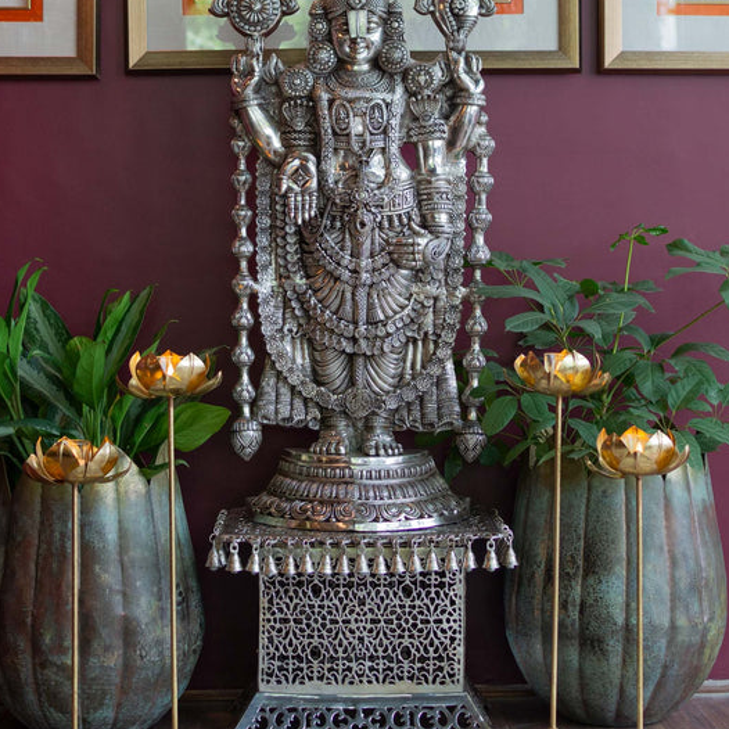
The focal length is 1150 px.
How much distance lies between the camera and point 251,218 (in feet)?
8.54

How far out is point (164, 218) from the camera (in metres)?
2.75

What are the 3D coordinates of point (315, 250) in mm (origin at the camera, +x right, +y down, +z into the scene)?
(-108, -252, 2530)

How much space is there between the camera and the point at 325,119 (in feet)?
8.08

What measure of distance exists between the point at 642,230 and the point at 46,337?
1.32 meters

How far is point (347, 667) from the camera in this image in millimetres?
2397

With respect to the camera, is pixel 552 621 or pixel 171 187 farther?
pixel 171 187

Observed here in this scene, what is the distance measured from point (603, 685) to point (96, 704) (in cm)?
103

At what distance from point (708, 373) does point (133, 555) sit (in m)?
1.24

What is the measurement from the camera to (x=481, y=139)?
251 cm

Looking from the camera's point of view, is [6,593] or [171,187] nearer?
[6,593]

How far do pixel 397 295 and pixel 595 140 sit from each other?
665 millimetres

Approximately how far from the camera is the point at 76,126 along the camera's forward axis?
2.73 meters

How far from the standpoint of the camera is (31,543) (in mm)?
2321

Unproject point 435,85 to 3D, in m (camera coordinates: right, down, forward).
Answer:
(0.15, -0.60, 2.45)

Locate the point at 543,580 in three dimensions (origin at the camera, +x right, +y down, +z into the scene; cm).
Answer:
(38, 45, 244)

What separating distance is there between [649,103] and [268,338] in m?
1.09

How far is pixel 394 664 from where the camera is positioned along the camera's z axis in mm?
2402

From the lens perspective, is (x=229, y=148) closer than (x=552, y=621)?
No

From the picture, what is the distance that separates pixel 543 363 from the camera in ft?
6.58

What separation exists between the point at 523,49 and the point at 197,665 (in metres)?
1.66
